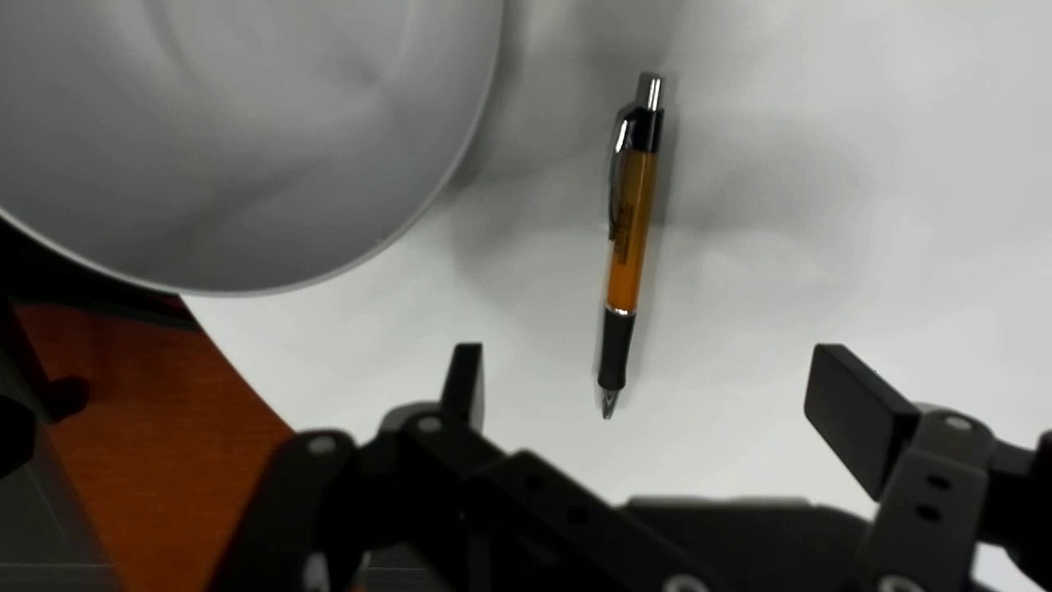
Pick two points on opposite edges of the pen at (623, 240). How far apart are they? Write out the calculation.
Physical span ≈ 14.0 cm
Opposite edges: (602, 413), (645, 73)
Span in the image = sqrt((645 - 602)^2 + (413 - 73)^2) = 343 px
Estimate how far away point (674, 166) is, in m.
0.22
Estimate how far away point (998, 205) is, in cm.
22.1
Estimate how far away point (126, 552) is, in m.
1.32
